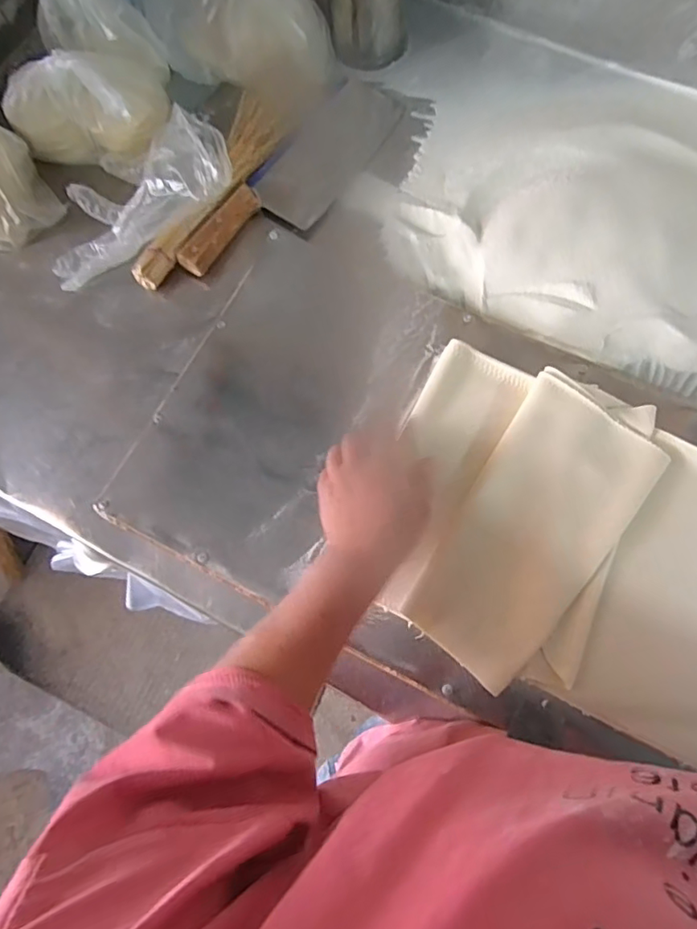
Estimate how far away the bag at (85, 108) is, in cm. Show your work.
Edge pixels: (0, 105), (171, 105)
True size across the line of sight: about 19.5 cm
Apparent size = 171 - 0 = 171 px
Focal length: about 540 px
Depth = focal length * true size / apparent size = 540 * 19.5 / 171 = 61.6 cm
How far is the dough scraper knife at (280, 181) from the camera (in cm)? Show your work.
Edge pixels: (384, 90), (201, 275)
True size across the line of sight: about 29.8 cm
Apparent size = sqrt((384 - 201)^2 + (275 - 90)^2) = 260 px
Depth = focal length * true size / apparent size = 540 * 29.8 / 260 = 61.9 cm
